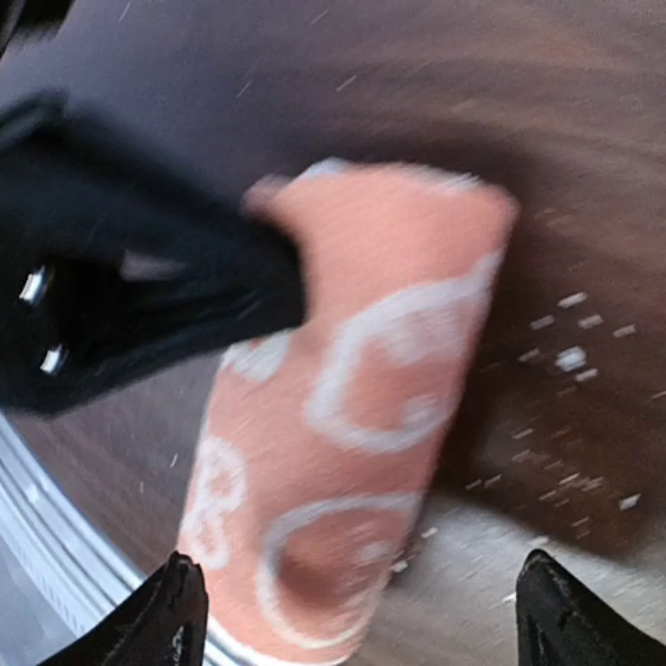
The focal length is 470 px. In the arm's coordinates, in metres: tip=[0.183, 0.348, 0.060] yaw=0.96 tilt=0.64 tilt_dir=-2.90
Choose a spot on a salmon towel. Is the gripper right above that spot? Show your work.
Salmon towel: at (330, 415)
Where the gripper would land: (393, 550)
Offset right in the image ~ -0.011 m
Offset up in the image ~ 0.036 m
Image right, in the arm's axes = (cos(yaw), sin(yaw)) = (cos(0.96), sin(0.96)) = (0.574, 0.819)
Image up, in the arm's axes = (-sin(yaw), cos(yaw)) = (-0.819, 0.574)
Move = offset right * image right + offset up * image up = -0.011 * (0.574, 0.819) + 0.036 * (-0.819, 0.574) = (-0.036, 0.012) m
New position = tip + move = (0.183, 0.348) + (-0.036, 0.012) = (0.147, 0.360) m
Length of the move = sqrt((-0.036)**2 + 0.012**2) = 0.038 m
Lined up (within 0.02 m)? 0.038 >= 0.02, so no
